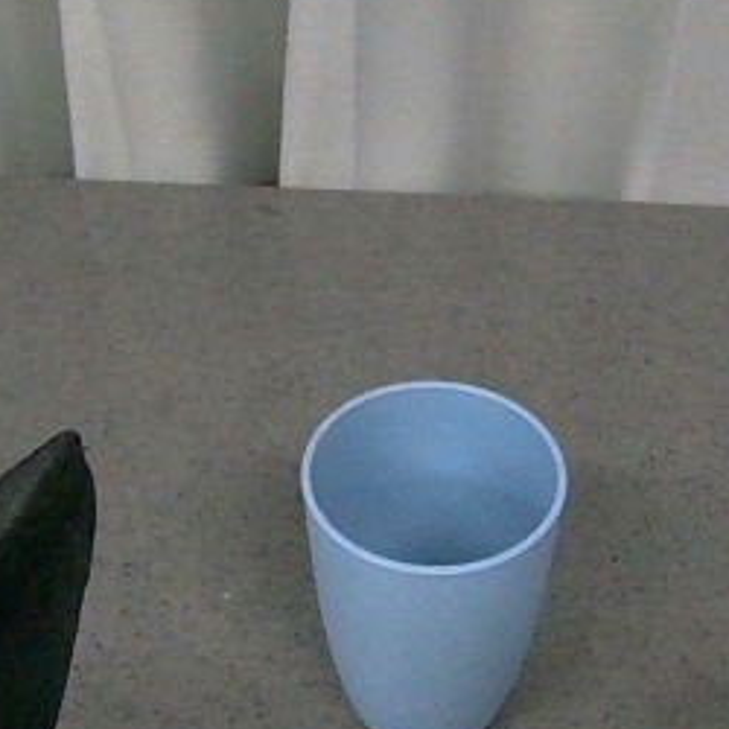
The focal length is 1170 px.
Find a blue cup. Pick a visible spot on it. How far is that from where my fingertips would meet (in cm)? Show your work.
Where the fingertips would meet: pixel (559, 475), depth: about 10.2 cm
Blue cup: pixel (435, 482), depth: about 39.3 cm
Forward = object depth - fingertip depth = 39.3 - 10.2 = 29.1 cm
Right of the fingertips: about -1.6 cm
Down from the fingertips: about 6.4 cm
Distance = sqrt(forward^2 + right^2 + down^2) = sqrt(29.1^2 + (-1.6)^2 + 6.4^2) = 29.8 cm
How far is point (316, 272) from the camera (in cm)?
62.1
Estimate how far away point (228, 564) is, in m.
0.443
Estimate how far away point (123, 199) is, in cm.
68.3
